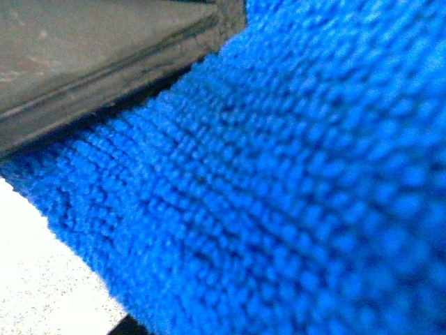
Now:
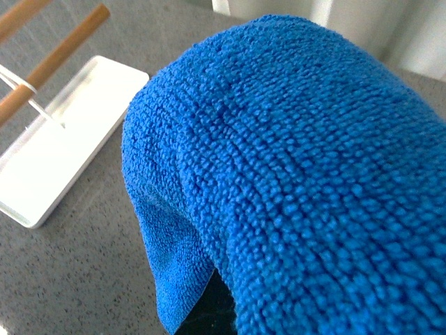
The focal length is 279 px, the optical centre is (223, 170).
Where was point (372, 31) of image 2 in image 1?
out of view
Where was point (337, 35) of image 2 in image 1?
out of view
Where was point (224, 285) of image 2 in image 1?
on the gripper
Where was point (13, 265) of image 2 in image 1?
out of view
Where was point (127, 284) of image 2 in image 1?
out of view
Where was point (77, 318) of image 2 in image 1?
out of view
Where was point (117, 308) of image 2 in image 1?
out of view
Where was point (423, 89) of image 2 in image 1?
out of view
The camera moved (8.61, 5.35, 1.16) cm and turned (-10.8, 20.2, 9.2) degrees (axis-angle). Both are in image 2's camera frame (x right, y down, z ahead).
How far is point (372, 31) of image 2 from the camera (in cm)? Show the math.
Match in image 1: out of view, so can't triangulate
Depth by eye ≈ 36.6 cm
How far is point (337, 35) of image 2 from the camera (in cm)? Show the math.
Match in image 1: out of view, so can't triangulate
Depth by eye ≈ 7.9 cm
